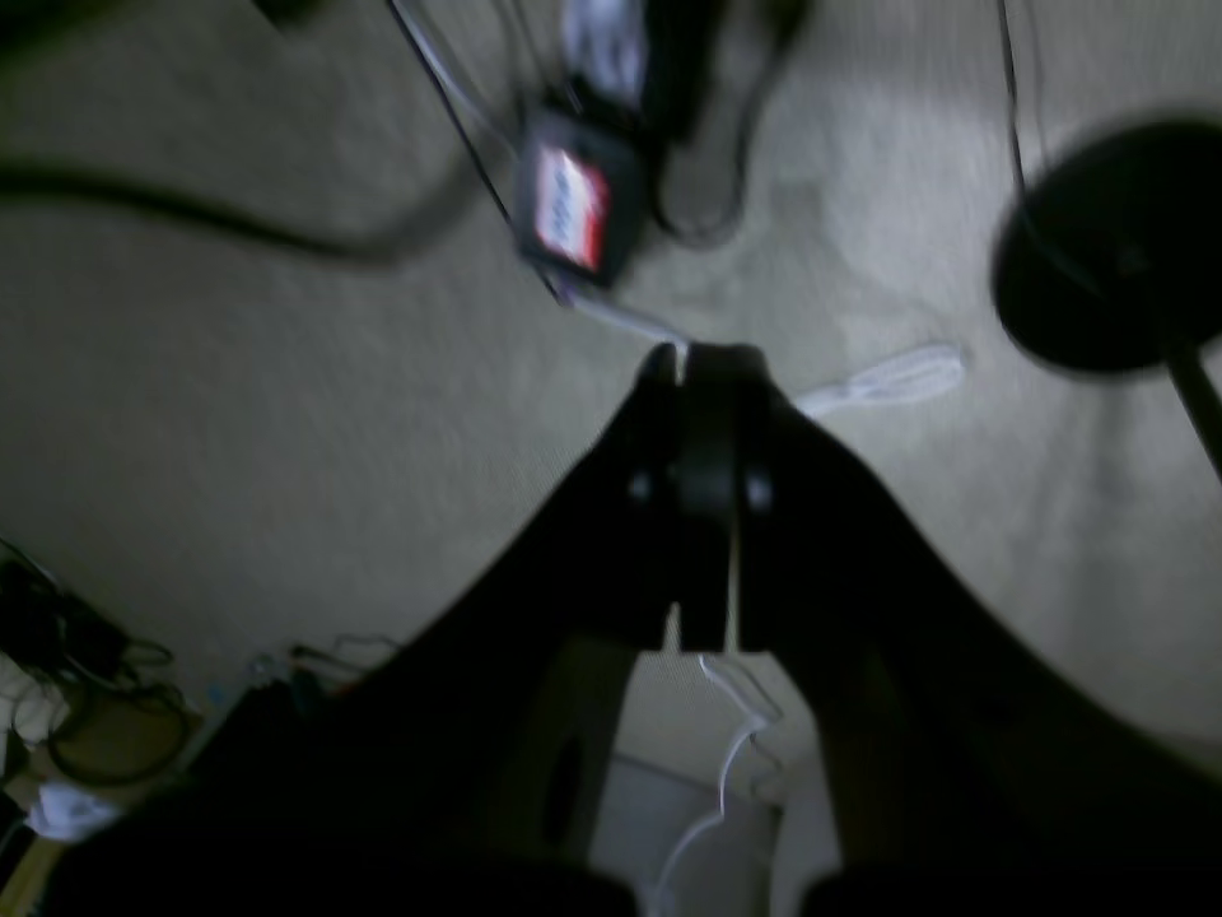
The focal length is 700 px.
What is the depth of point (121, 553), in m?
1.29
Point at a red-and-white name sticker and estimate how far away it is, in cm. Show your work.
Pixel: (570, 205)
Opposite edges: (564, 257), (576, 160)
Size in pixels = √((576 - 564)² + (257 - 160)²) = 98 px
Physical size ≈ 8.2 cm
Depth = focal length × physical size / size in pixels = 700 × 8.2 / 98 = 58.6 cm
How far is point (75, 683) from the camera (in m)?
1.72
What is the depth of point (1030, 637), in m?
0.92
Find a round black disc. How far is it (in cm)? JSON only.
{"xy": [1158, 218], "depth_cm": 54.3}
